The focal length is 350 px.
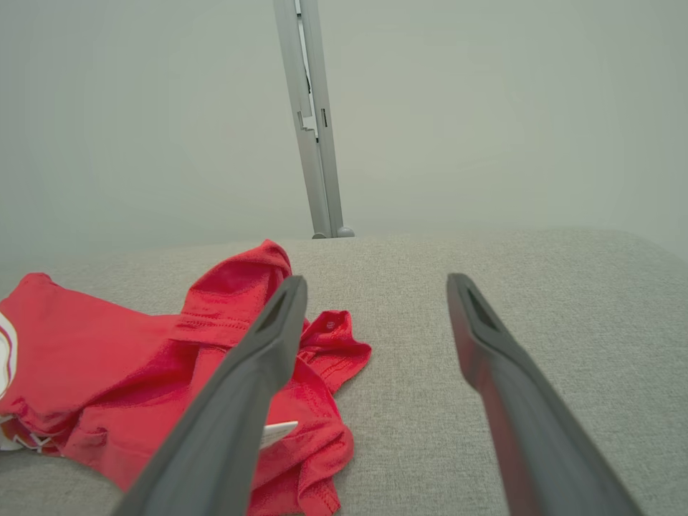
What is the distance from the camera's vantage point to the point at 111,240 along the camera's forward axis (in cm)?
89.6

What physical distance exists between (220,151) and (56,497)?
0.657 meters

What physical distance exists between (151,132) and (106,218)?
26.2 cm

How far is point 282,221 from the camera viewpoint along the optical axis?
820mm

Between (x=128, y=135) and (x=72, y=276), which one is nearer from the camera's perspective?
(x=72, y=276)

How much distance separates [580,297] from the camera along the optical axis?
0.330 meters

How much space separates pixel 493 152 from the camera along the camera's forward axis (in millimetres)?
705

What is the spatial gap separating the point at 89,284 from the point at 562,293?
1.802 ft

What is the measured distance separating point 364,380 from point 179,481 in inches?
8.87

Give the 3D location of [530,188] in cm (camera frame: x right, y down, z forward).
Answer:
(40.0, -14.8, 73.1)

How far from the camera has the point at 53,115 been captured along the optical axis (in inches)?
29.80

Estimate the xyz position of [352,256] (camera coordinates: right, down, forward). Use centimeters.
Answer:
(1.2, -0.2, 44.6)

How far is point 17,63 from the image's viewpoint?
0.711 meters

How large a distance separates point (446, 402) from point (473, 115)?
60.3cm

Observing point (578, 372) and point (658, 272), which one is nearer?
point (578, 372)

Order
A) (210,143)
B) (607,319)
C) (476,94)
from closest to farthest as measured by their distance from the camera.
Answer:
(607,319)
(476,94)
(210,143)

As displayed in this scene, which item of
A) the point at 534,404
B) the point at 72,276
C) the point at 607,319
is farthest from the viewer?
the point at 72,276

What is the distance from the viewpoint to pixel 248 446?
0.069 metres

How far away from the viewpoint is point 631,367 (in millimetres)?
253

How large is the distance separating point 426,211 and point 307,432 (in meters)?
0.646

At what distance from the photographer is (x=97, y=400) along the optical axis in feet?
0.734

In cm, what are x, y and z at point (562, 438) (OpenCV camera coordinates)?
(3.8, 3.1, 5.8)
